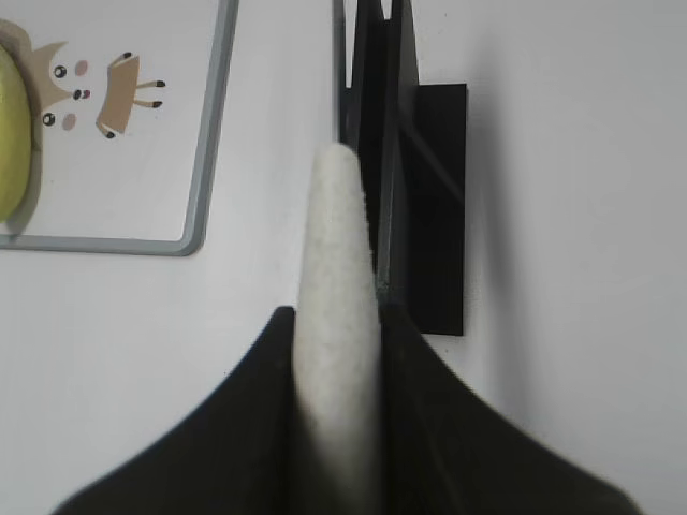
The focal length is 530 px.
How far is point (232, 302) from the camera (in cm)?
33.2
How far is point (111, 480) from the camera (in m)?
0.061
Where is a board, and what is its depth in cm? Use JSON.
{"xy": [162, 162], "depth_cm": 35.7}
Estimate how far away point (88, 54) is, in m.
0.389
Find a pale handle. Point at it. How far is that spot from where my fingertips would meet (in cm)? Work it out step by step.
Where the fingertips would meet: at (340, 348), depth ~ 12.1 cm
Pale handle: at (338, 311), depth ~ 9.8 cm
Ahead = object depth - fingertip depth = 9.8 - 12.1 = -2.3 cm
Right of the fingertips ~ 0.0 cm
Down from the fingertips ~ -1.2 cm
Straight-line distance = sqrt(ahead**2 + right**2 + down**2) = sqrt((-2.3)**2 + 0.0**2 + (-1.2)**2) = 2.6 cm
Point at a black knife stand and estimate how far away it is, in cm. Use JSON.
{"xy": [402, 162], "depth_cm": 22.5}
